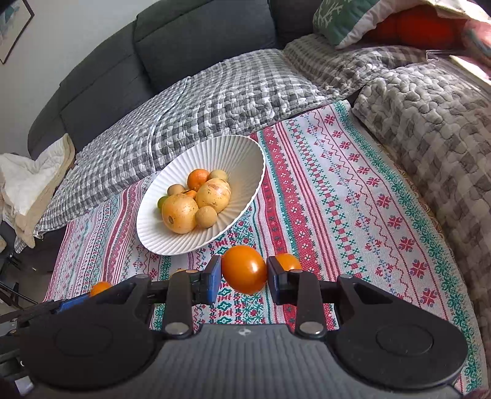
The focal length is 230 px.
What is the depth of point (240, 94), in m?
0.410
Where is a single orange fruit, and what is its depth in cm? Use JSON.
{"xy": [244, 269], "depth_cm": 12.8}
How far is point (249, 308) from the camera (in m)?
0.212
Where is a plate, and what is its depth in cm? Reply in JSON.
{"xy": [238, 153], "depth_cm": 33.1}
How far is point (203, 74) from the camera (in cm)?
69.4
